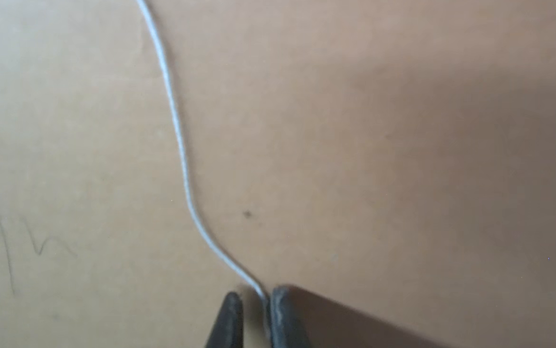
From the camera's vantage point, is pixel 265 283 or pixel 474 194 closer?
pixel 474 194

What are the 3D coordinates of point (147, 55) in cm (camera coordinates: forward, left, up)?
(8.4, 3.7, 3.1)

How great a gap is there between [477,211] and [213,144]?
67 millimetres

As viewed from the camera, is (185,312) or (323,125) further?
(185,312)

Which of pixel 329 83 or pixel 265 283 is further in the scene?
pixel 265 283

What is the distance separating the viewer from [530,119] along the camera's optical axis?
7.0cm

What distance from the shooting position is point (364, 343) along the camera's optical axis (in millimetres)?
101

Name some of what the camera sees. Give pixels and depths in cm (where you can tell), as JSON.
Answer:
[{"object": "string", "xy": [175, 117]}, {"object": "faint scribble", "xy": [7, 241], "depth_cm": 12.3}]

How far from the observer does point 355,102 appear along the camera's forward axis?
0.077m

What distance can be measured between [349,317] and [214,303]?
0.043 metres

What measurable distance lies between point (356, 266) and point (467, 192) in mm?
33

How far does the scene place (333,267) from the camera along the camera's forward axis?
95mm

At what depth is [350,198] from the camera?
87 mm

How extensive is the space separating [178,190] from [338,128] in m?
0.051

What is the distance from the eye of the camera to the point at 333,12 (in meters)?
0.070

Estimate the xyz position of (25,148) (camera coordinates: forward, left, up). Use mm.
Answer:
(106, 89, 8)

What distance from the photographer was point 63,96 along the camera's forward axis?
95mm

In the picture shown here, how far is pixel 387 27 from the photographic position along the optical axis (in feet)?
0.226
